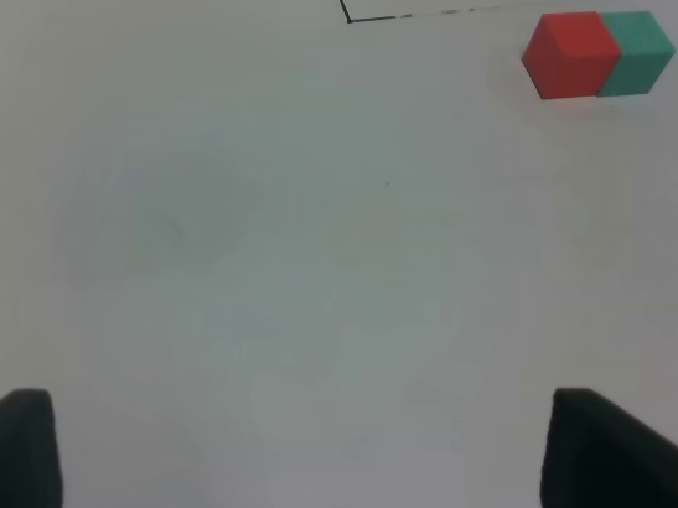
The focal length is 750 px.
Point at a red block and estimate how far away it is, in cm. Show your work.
Position in the image: (572, 56)
Endpoints: (523, 57), (619, 52)
Apparent span = √((619 - 523)² + (57 - 52)²) = 96 px
Real span ≈ 5.9 cm
Distance = focal length · real span / apparent span = 750 · 5.9 / 96 = 46.1 cm
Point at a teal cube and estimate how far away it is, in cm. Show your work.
Position in the image: (646, 47)
Endpoints: (636, 93), (638, 12)
Apparent span = √((638 - 636)² + (93 - 12)²) = 81 px
Real span ≈ 5.0 cm
Distance = focal length · real span / apparent span = 750 · 5.0 / 81 = 46.3 cm
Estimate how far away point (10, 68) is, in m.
0.462
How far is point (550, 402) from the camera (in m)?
0.357
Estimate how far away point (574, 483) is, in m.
0.111
